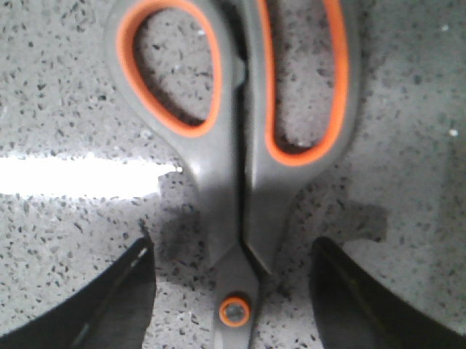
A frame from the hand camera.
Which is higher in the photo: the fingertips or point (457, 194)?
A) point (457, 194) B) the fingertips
A
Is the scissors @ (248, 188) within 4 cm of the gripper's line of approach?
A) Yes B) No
A
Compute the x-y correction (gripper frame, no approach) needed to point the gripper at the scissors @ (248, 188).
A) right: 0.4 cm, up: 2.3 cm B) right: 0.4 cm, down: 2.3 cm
A
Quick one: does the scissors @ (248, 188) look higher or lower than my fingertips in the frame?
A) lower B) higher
B
